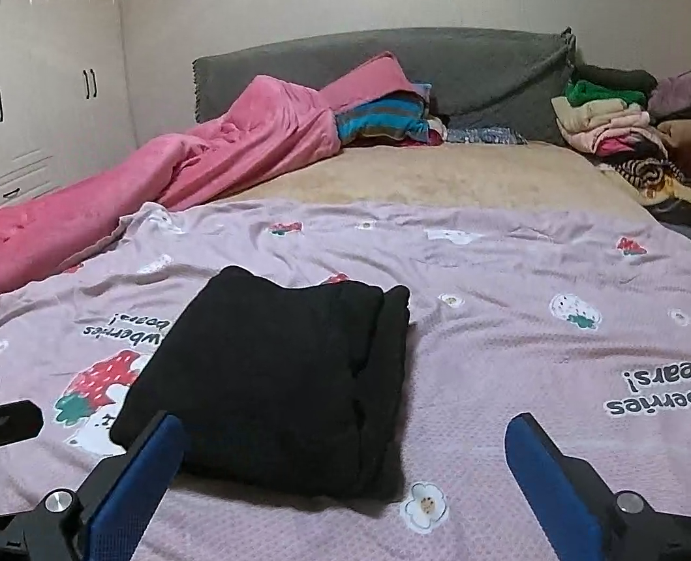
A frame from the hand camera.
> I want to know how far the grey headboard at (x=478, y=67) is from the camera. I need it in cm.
177.8 cm
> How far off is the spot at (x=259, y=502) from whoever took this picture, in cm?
22.6 cm
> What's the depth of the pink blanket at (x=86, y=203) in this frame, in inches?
30.1 in
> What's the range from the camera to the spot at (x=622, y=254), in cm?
52.1 cm
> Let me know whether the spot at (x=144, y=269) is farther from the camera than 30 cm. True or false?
true
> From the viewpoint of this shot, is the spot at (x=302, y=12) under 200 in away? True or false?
true
